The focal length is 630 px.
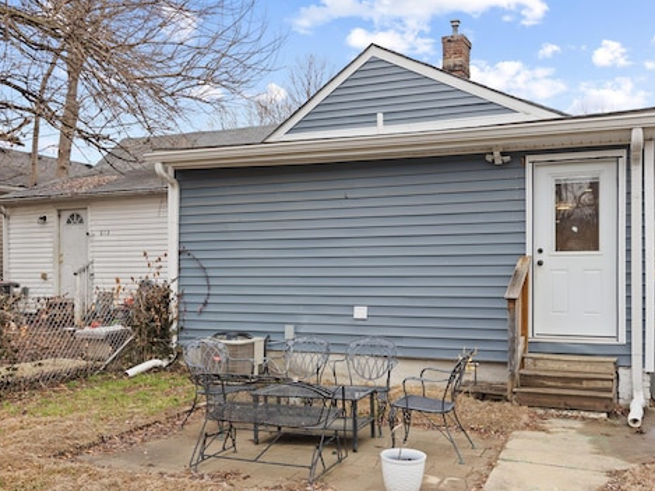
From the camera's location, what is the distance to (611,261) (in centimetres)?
657

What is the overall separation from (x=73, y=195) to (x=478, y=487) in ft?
37.5

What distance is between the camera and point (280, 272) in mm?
8119

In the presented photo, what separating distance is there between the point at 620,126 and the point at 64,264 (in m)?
11.8

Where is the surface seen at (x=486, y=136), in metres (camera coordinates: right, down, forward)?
(1.70, -1.17, 6.70)

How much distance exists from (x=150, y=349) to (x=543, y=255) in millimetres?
5126

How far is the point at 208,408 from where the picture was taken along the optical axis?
5.24m

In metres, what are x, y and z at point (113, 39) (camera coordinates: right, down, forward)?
(-2.62, -2.53, 7.77)

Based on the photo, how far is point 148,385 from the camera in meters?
7.41

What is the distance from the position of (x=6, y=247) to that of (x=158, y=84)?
8.65 metres

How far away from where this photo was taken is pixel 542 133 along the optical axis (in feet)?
21.2

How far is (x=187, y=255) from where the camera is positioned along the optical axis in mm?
8650

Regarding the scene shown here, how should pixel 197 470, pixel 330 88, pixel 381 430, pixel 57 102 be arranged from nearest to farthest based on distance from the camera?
pixel 197 470, pixel 381 430, pixel 57 102, pixel 330 88

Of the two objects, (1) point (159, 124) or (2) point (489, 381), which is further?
(1) point (159, 124)

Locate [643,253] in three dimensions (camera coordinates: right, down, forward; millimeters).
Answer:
(3187, 77, 6298)

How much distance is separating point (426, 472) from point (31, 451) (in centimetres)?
295

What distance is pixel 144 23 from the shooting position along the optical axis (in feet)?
26.5

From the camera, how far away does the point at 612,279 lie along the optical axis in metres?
6.55

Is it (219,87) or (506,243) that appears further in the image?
(219,87)

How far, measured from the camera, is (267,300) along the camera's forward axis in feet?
26.8

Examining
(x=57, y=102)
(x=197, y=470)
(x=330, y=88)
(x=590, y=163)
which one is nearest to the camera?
(x=197, y=470)

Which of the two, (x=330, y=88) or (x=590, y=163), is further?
(x=330, y=88)

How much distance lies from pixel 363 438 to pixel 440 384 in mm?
2215
